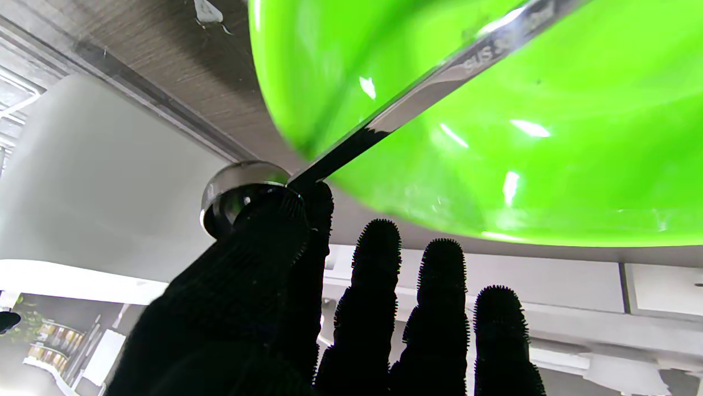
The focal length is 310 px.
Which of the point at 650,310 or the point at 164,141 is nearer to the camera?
the point at 164,141

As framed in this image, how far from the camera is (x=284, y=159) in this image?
0.811 ft

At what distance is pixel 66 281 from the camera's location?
127 millimetres

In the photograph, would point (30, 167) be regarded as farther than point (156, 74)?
No

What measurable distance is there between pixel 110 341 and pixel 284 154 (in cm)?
69.8

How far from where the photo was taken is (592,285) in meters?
0.35

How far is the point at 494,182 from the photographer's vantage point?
0.15 meters

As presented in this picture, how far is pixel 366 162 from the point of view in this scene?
0.444 ft

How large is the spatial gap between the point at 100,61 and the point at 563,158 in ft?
0.79

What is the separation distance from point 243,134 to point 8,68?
144 millimetres

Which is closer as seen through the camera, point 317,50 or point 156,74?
point 317,50

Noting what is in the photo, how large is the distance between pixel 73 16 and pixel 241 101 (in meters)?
0.08

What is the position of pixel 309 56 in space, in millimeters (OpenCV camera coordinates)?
(-13, -42, 95)

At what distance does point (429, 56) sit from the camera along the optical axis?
0.377 ft

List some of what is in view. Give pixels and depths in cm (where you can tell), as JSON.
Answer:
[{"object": "plate", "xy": [555, 166], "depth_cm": 14.7}, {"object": "steel spoon", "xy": [442, 74]}]

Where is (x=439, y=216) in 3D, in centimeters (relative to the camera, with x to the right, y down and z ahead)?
(4.3, 0.9, 15.4)

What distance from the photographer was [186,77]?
16.8cm

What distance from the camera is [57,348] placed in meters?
0.76
